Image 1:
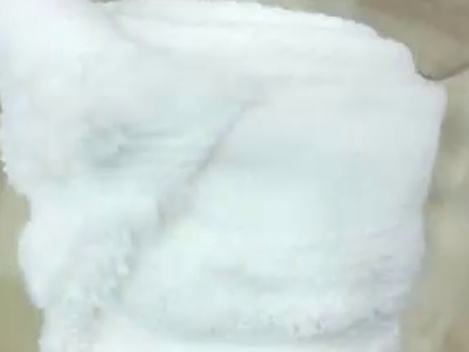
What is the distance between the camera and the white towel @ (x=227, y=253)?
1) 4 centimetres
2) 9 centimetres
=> 2
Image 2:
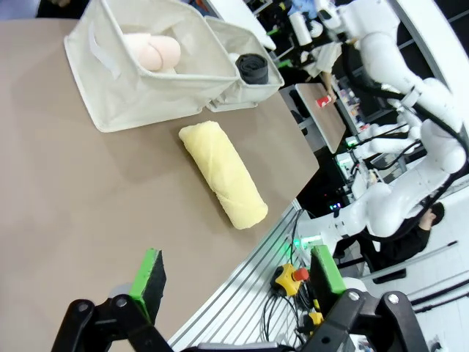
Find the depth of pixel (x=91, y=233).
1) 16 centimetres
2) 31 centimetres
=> 2
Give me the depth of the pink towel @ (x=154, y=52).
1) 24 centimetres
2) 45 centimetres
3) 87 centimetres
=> 2
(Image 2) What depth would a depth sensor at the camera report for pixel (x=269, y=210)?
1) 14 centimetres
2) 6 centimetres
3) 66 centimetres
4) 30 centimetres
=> 3
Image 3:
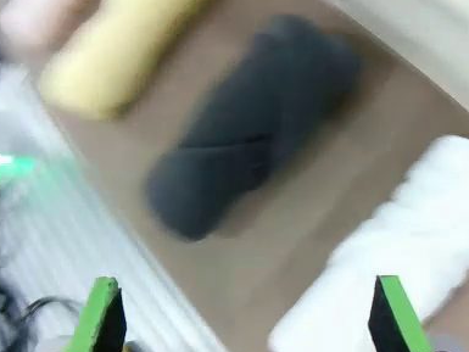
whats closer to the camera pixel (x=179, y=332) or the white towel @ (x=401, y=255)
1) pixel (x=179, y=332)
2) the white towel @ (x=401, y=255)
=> 2
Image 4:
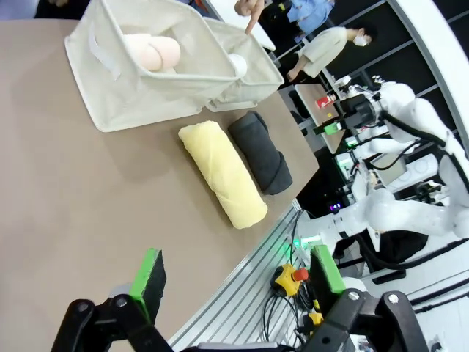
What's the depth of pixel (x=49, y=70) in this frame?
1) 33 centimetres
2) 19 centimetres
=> 1
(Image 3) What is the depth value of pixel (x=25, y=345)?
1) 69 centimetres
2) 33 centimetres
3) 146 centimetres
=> 1
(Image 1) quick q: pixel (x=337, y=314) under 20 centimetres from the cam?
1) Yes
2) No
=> 1
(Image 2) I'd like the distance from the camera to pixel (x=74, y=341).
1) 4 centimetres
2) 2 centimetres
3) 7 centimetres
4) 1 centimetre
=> 3
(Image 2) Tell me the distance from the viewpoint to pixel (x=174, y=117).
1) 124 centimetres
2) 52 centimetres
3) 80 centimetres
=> 2
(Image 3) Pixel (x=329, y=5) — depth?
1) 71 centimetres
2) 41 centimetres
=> 2
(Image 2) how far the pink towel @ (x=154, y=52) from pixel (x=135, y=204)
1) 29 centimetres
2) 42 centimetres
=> 1
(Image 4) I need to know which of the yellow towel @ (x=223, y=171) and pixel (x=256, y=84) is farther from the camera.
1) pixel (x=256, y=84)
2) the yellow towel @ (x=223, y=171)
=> 1
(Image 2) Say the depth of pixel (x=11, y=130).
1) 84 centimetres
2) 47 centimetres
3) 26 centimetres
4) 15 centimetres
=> 3
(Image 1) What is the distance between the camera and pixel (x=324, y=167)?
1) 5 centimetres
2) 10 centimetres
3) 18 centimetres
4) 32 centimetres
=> 2
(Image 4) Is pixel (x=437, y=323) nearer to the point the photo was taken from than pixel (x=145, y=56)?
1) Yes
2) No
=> 2
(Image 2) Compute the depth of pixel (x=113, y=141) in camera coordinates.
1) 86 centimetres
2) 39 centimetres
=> 2
